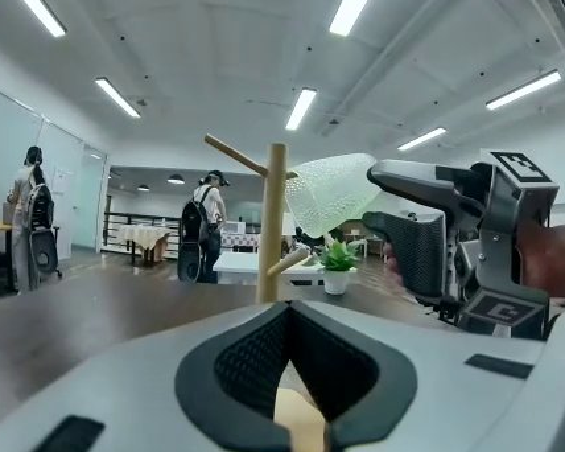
pixel of the cup: <333, 190>
the spot at <442, 110> range from camera (metres): 2.93
the spot at <411, 95> distance from lens (metres): 2.83
